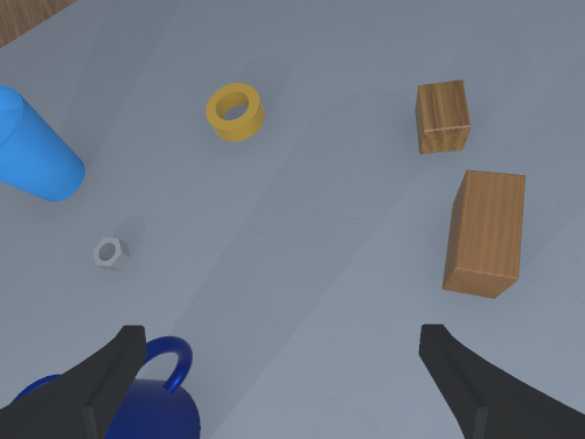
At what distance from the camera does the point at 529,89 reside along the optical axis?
33.6cm

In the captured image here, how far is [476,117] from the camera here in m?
0.34

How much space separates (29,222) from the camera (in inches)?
15.06

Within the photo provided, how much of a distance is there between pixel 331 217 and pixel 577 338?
17.9cm

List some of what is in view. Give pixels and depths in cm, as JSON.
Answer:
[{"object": "block", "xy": [485, 234], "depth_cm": 24.3}, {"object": "cup", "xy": [22, 152], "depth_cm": 31.6}, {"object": "nut", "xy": [105, 251], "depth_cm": 34.5}]

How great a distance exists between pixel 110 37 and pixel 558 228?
0.49 meters

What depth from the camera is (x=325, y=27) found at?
407 millimetres

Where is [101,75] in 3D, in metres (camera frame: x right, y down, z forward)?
(-0.218, -0.163, 0.446)

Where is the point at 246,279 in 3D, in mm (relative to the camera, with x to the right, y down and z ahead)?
(-37, 48, 316)

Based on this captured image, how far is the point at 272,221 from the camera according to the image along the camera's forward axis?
0.33 m

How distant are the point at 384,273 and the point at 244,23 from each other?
1.007 feet

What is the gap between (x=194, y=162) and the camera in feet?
1.22

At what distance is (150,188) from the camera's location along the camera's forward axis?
0.37 meters

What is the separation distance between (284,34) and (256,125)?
116 mm

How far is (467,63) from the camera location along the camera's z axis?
0.36 meters
